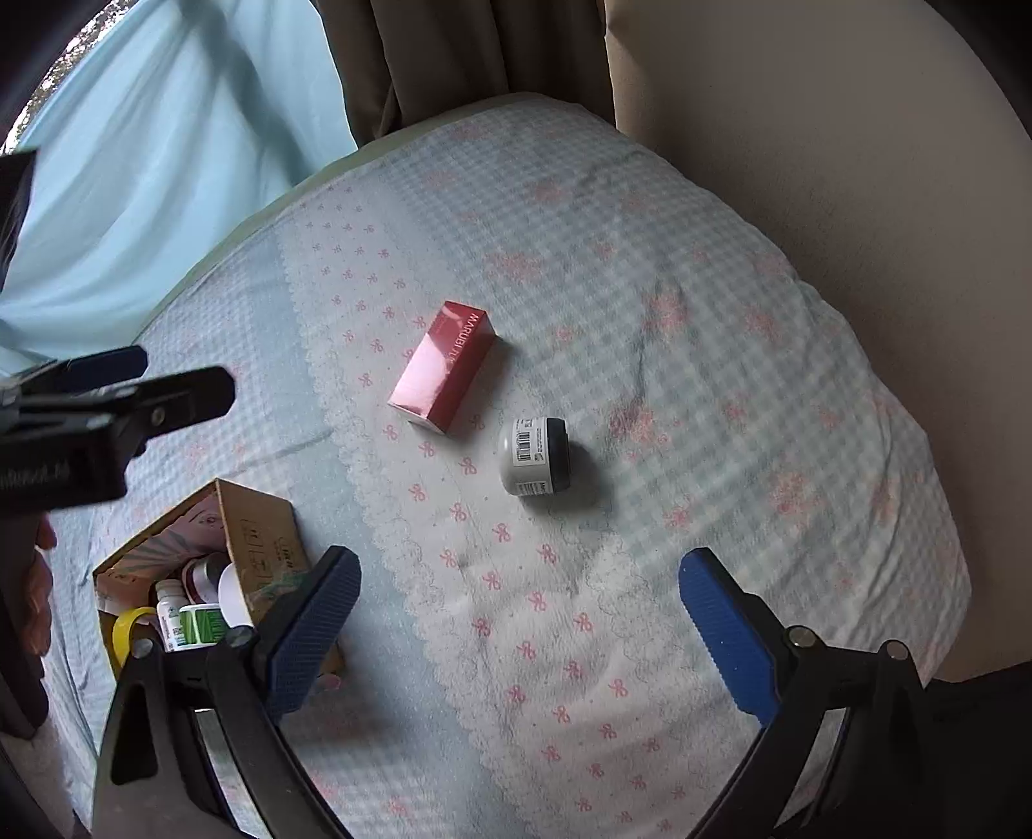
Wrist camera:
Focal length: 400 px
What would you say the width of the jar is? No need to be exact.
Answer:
about 41 millimeters
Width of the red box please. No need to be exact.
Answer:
about 57 millimeters
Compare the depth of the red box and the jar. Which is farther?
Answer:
the red box
